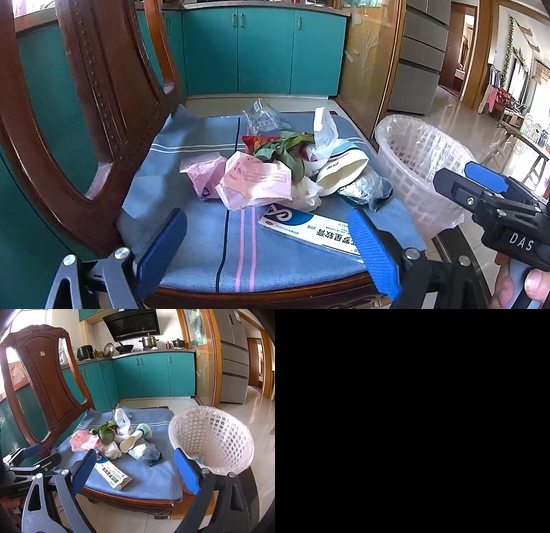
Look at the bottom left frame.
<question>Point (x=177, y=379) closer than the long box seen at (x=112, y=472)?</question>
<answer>no</answer>
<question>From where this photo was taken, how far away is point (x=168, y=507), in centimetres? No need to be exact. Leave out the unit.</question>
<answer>15</answer>
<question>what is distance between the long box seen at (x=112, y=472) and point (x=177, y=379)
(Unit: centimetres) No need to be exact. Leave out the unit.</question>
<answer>154</answer>
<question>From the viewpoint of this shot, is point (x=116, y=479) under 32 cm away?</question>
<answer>yes</answer>
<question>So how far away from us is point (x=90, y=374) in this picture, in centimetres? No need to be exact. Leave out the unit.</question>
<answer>98</answer>
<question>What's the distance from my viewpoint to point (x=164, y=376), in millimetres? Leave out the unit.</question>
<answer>1421</answer>
